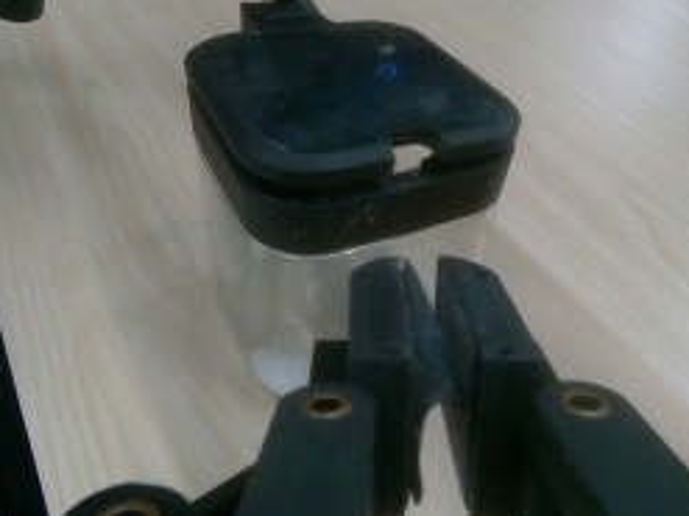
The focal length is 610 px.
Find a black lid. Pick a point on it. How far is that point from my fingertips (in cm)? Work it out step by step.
Where the fingertips would meet: pixel (409, 300), depth ≈ 11.2 cm
Black lid: pixel (319, 90), depth ≈ 14.9 cm
Forward = object depth - fingertip depth = 14.9 - 11.2 = 3.7 cm
Right of the fingertips ≈ -1.9 cm
Down from the fingertips ≈ -4.9 cm
Distance = √(forward² + right² + down²) = √(3.7² + (-1.9)² + (-4.9)²) = 6.4 cm
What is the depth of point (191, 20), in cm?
36.9
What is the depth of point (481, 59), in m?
0.370
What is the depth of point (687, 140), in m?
0.325
